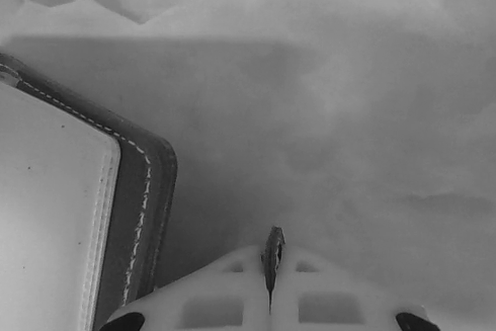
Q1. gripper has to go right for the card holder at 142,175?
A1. No

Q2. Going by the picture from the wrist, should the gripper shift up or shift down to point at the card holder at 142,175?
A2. Up

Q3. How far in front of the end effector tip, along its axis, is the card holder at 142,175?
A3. 0.006 meters

